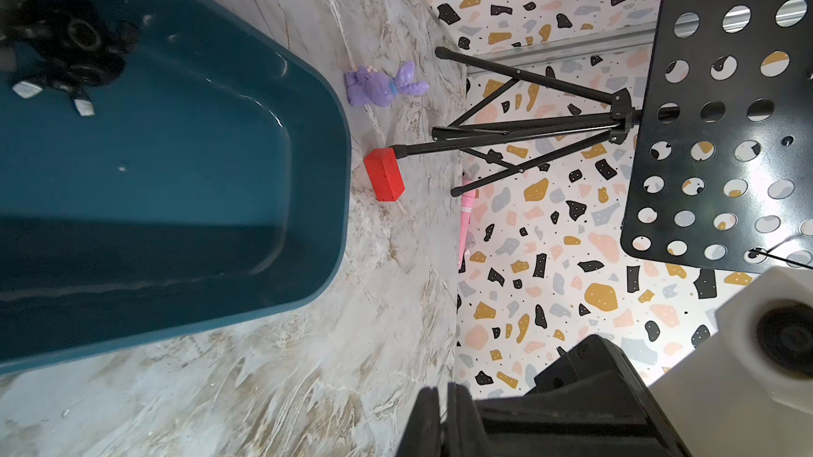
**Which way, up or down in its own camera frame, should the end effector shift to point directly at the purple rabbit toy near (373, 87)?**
Up.

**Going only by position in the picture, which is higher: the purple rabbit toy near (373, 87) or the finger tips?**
The purple rabbit toy near (373, 87).

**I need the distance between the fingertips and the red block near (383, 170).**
0.313 m.

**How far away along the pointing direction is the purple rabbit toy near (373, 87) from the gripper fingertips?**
0.295 m.

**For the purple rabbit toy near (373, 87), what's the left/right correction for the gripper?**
Left by 0.075 m.

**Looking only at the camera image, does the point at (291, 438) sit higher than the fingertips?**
No.

